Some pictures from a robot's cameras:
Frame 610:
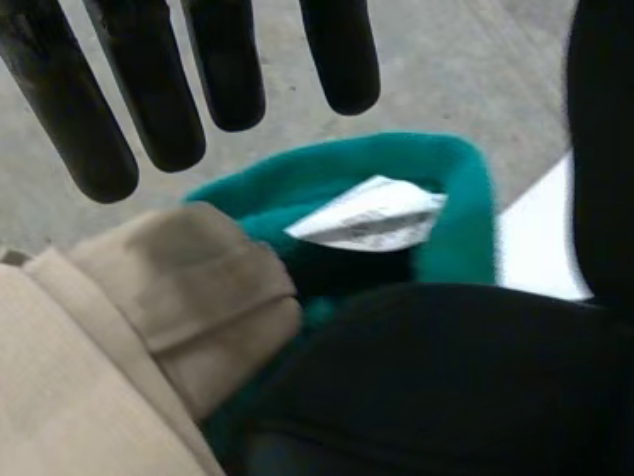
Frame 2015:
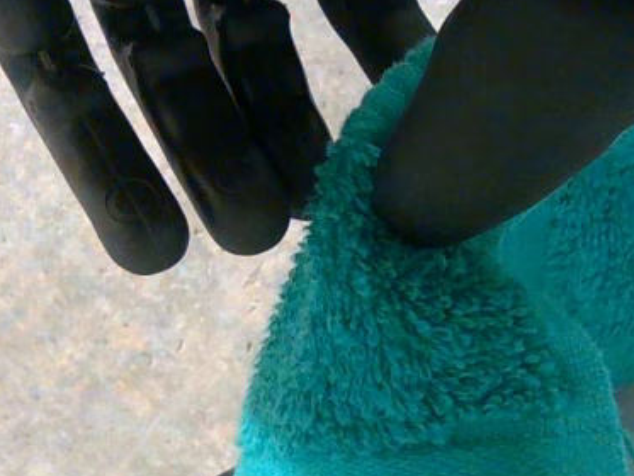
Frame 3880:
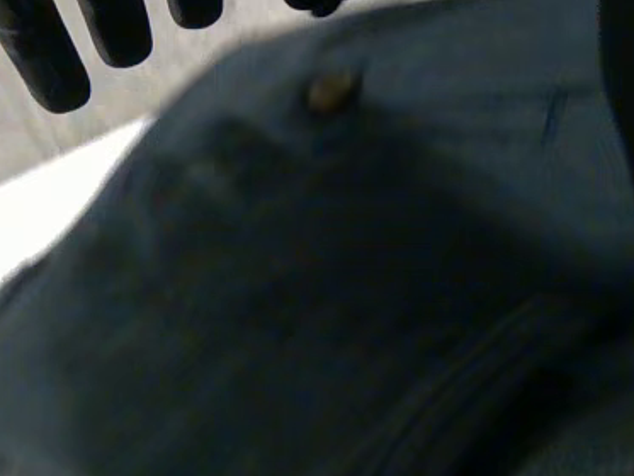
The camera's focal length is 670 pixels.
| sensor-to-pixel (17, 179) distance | 0.610 m |
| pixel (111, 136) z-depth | 0.642 m |
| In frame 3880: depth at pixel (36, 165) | 0.622 m |
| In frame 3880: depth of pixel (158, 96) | 0.663 m |
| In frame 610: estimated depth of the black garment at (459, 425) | 0.130 m |
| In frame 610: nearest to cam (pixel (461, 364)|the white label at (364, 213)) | pixel (461, 364) |
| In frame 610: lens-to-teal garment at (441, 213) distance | 0.190 m |
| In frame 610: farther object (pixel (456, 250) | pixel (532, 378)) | pixel (456, 250) |
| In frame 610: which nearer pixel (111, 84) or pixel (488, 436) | pixel (488, 436) |
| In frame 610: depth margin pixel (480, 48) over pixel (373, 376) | 0.383 m |
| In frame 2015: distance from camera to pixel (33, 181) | 0.613 m |
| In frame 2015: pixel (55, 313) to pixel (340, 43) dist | 0.382 m |
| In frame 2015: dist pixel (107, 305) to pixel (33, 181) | 0.132 m |
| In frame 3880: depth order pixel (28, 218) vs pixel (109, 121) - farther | pixel (109, 121) |
